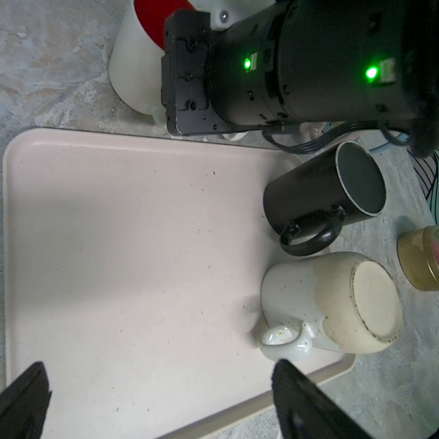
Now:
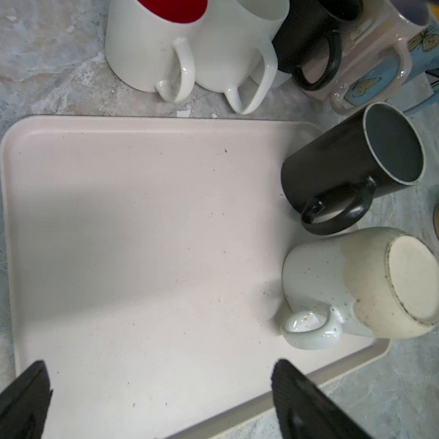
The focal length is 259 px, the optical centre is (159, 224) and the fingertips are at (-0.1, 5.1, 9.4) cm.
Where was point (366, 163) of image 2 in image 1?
[336, 193]
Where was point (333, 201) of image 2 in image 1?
[308, 225]
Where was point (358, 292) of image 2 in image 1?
[327, 310]
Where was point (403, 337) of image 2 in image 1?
[364, 353]
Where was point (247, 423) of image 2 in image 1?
[223, 430]
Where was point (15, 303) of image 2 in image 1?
[9, 304]
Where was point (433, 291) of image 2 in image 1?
[391, 311]
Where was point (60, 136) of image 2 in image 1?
[61, 148]
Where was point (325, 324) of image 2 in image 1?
[298, 338]
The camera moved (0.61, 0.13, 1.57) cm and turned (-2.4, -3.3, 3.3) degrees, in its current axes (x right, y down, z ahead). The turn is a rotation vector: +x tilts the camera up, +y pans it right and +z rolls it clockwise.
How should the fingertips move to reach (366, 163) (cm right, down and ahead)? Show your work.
In image 1: (336, 193)
Lens distortion: small
With the camera's turn undone = (336, 193) rotated by (2.4, 3.3, -3.3) degrees = (358, 169)
Disparity in x = 358 - 366 = -8 px, too small to triangulate
Estimated depth ≈ 22.5 cm
Right of the camera ≈ 18.1 cm
Down from the camera ≈ -5.0 cm
Offset = (right, down, depth) - fingertips = (18.1, -5.0, 22.5) - (-0.1, 5.1, 9.4) = (18.2, -10.1, 13.1) cm
Between the fingers? no
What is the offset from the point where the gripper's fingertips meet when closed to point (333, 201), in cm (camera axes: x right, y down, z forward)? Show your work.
In image 1: (308, 225)
Lens distortion: small
With the camera's turn undone = (308, 225) rotated by (2.4, 3.3, -3.3) degrees = (328, 205)
Disparity in x = 328 - 333 = -5 px, too small to triangulate
Estimated depth ≈ 26.6 cm
Right of the camera = (x - centre x) · depth / focal length = (333 - 159) · 26.6 / 259 = 17.9 cm
Down from the camera = (y - centre y) · depth / focal length = (201 - 224) · 26.6 / 259 = -2.4 cm
Offset = (right, down, depth) - fingertips = (17.9, -2.4, 26.6) - (-0.1, 5.1, 9.4) = (18.0, -7.5, 17.2) cm
Between the fingers? no
